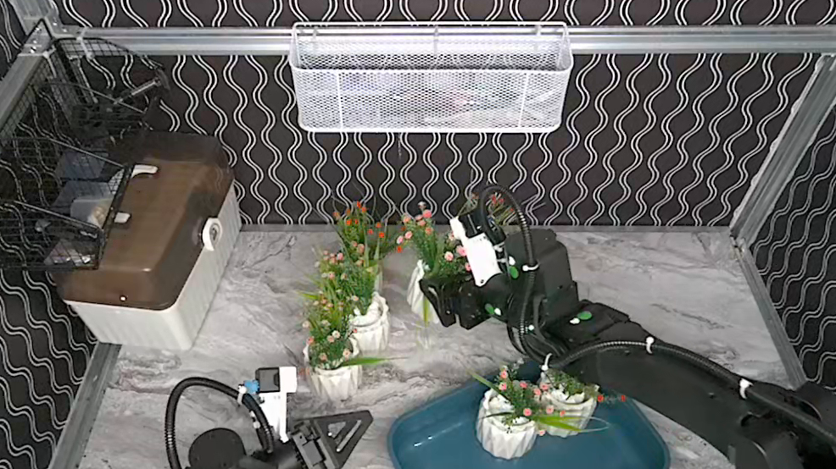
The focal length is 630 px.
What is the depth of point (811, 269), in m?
1.060
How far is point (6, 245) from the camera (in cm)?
86.2
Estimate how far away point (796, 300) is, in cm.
109.3
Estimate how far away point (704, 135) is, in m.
1.104
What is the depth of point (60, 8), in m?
0.928
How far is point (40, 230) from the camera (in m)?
0.827
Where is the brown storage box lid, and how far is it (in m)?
(165, 212), 0.969 m
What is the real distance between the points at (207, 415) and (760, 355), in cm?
90.6
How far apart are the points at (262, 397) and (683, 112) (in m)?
0.835
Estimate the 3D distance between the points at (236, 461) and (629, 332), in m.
0.425
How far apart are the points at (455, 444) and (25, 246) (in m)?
0.686
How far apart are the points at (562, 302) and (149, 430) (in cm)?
65.6
